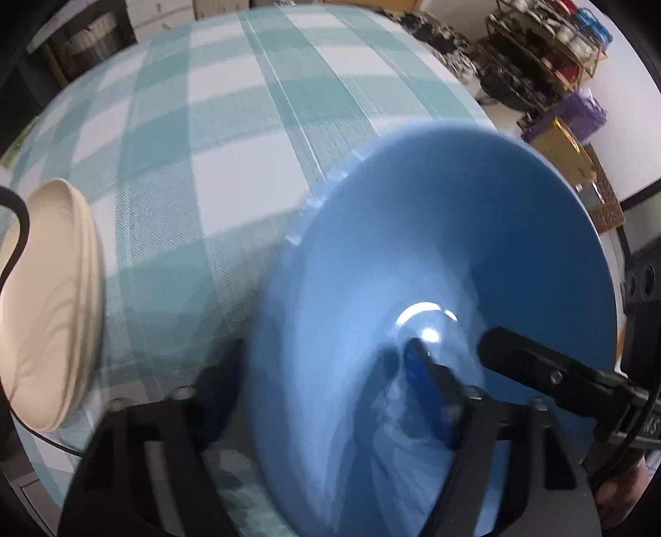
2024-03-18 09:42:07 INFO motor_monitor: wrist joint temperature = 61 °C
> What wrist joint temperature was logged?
The log gives a wrist joint temperature of 61 °C.
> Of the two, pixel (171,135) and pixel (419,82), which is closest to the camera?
Pixel (171,135).
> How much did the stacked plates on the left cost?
The photo gives no way to tell what they cost.
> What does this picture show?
A robot or hand-held gripper is at a large round-rimmed container on a cloth-covered table, with a stack of pale dishes to the left and a rack of shoes in the background.
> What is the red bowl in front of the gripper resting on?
The bowl is blue, not red; it's on a table.
